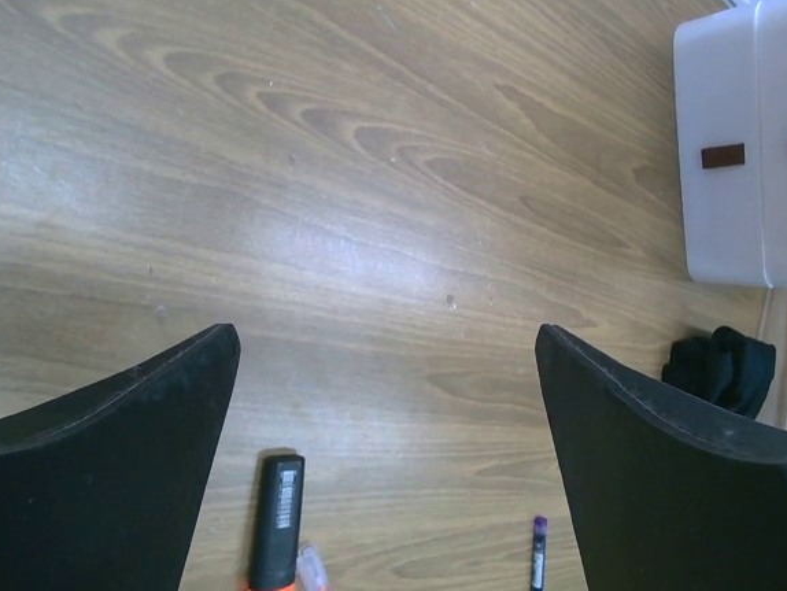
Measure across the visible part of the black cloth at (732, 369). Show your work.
True size ≈ 11.8 cm
Opposite edges: (672, 344), (769, 386)
Apparent size = √((769 − 672)² + (386 − 344)²) = 106 px
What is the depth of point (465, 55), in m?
0.38
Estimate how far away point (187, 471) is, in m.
0.12
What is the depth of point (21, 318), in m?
0.24
